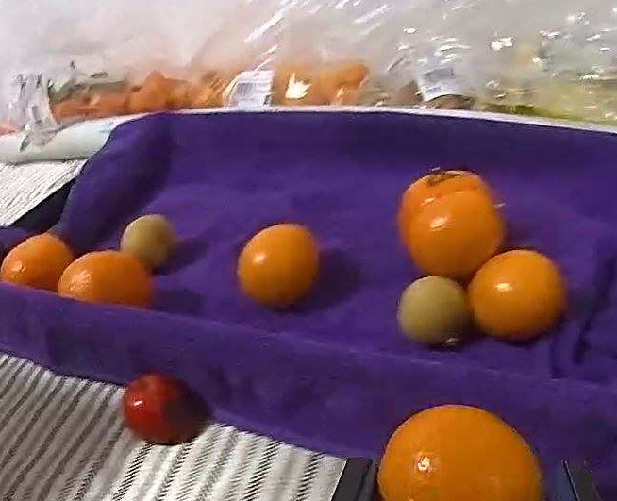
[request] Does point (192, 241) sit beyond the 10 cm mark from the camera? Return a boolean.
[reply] True
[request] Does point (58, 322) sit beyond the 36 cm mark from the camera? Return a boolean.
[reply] False
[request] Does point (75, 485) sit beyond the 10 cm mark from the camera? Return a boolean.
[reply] True
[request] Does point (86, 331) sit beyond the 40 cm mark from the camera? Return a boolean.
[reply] False
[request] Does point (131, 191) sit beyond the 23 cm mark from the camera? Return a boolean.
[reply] True
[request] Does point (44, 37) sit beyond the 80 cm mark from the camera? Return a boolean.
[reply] False
